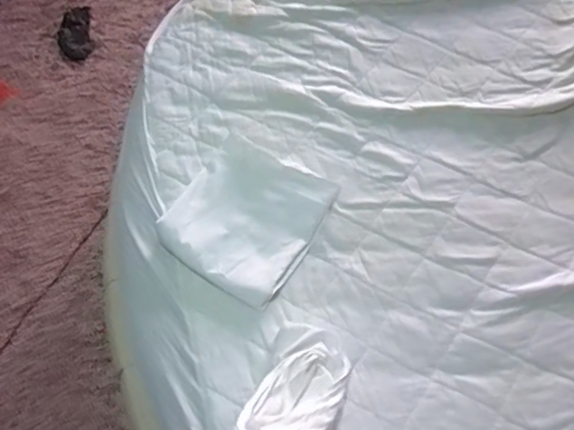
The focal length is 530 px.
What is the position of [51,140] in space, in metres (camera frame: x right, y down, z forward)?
(-0.749, -0.237, 1.649)

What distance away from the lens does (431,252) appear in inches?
37.65

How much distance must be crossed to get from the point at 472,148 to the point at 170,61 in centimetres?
63.8

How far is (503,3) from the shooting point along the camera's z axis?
122.3 cm

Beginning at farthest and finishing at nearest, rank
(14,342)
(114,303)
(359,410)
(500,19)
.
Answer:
1. (14,342)
2. (500,19)
3. (114,303)
4. (359,410)

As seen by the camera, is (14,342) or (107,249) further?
(14,342)

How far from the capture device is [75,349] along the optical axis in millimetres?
1337

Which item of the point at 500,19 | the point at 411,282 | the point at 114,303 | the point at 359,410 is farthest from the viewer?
the point at 500,19

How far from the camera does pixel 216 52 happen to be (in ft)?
3.75

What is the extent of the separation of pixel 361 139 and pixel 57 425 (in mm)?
977

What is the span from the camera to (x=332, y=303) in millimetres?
915

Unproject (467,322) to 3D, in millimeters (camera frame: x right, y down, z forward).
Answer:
(294, 176, 899)

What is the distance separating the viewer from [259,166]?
993mm

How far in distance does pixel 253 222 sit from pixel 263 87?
0.31 m

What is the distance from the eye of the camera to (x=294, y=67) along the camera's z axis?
3.699 ft

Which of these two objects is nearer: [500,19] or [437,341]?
[437,341]

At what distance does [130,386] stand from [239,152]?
18.80 inches

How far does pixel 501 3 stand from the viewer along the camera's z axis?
1.22m

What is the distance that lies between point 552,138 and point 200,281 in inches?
28.53

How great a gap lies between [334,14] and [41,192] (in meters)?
0.99

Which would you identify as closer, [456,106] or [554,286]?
[554,286]

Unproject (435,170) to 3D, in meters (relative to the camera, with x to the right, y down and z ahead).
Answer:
(0.277, -0.084, 1.031)

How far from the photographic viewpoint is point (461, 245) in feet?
3.15
